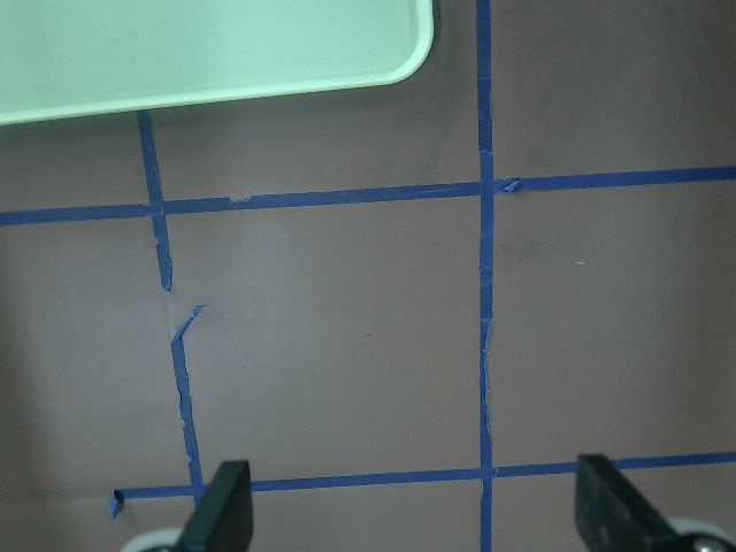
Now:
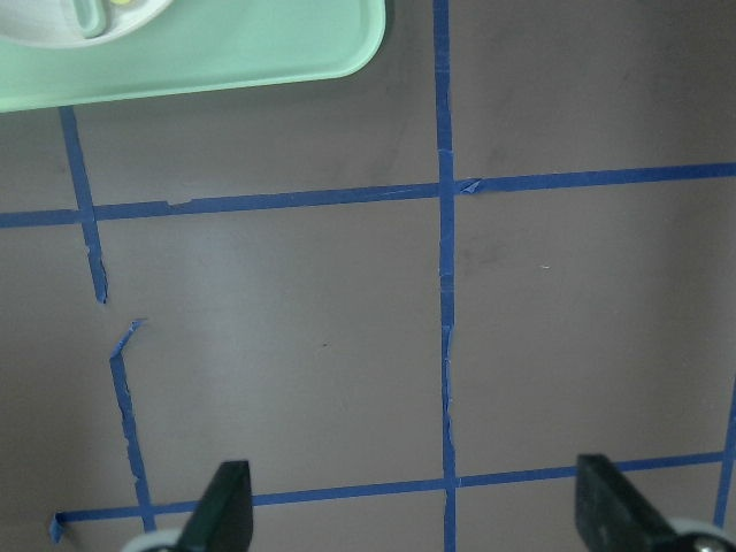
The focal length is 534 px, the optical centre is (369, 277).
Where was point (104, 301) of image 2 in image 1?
[168, 289]
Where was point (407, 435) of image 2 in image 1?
[446, 424]
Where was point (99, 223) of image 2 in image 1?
[168, 217]
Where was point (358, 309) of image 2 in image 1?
[401, 301]
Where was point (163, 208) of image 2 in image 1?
[226, 204]
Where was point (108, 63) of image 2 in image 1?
[182, 72]
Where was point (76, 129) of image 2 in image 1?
[151, 131]
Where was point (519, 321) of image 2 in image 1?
[555, 315]
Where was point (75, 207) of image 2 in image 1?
[146, 202]
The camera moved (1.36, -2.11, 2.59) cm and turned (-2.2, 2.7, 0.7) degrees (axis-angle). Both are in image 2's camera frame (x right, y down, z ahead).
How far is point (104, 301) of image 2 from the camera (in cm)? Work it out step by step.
Same point in image 1: (168, 289)
Lens distortion: small
Corrected for the turn = (168, 289) rotated by (2.2, -2.7, -0.7) degrees = (139, 271)
Shift in x = 139 - 104 = 35 px
Pixels from centre = 139 - 369 = -230 px
Depth = (focal length * move right - pixels from centre * move ahead) / shift = (534 * 1.36 - (-230) * 2.59) / 35 = (726.24 - (-595.7)) / 35 = 1321.94 / 35 = 37.8 cm
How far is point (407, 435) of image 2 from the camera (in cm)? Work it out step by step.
Same point in image 1: (446, 424)
Lens distortion: small
Corrected for the turn = (446, 424) rotated by (2.2, -2.7, -0.7) degrees = (421, 401)
Shift in y = 401 - 435 = -34 px
Pixels from centre = 401 - 277 = 124 px
Depth = (focal length * move down - pixels from centre * move ahead) / shift = (534 * (-2.11) - 124 * 2.59) / (-34) = (-1126.74 - 321.16) / (-34) = -1447.9 / (-34) = 42.6 cm
